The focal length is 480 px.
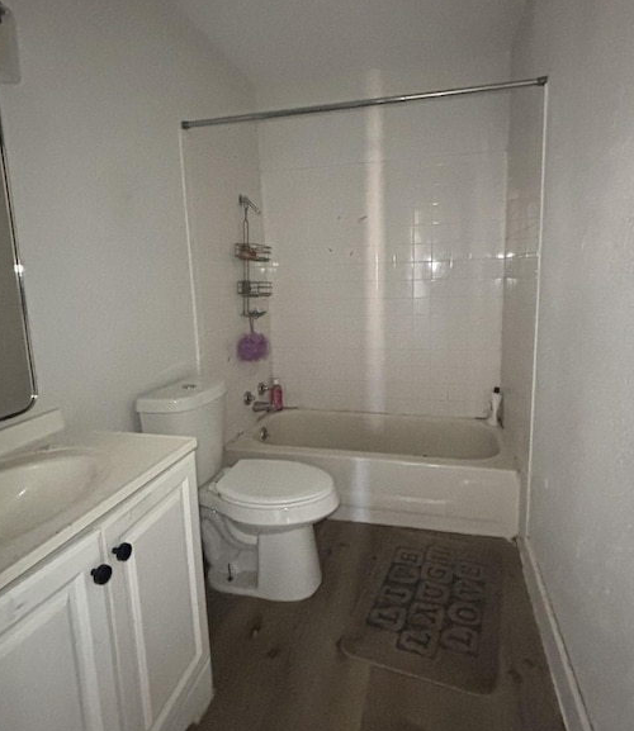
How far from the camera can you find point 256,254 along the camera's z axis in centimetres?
294

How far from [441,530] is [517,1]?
7.87 ft

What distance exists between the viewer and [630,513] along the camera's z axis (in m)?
0.94

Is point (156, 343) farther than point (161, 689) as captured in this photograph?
Yes

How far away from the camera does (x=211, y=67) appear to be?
8.12ft

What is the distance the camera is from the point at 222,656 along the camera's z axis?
1575 mm

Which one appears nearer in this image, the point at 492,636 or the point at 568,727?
the point at 568,727

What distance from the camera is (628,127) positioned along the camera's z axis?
3.34ft

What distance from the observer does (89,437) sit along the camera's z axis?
4.51 ft

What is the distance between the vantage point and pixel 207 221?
2431 mm

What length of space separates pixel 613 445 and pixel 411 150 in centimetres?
229

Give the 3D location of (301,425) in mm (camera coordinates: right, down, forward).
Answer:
(-99, 388, 3087)

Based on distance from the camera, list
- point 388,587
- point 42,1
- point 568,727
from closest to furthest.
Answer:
point 568,727 → point 42,1 → point 388,587

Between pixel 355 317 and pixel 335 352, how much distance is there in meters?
0.26

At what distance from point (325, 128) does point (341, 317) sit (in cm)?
112

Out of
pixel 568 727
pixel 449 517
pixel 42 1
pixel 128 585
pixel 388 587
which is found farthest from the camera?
pixel 449 517

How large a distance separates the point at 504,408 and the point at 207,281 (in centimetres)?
173

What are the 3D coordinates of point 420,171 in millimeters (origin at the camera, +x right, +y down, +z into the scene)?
(601, -1115, 2846)

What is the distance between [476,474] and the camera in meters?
2.21

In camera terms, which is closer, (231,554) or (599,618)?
(599,618)

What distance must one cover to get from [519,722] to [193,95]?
2.70 metres

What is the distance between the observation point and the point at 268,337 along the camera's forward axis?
3.18 metres

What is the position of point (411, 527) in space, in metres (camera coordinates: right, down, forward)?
(0.47, 0.82, 2.37)
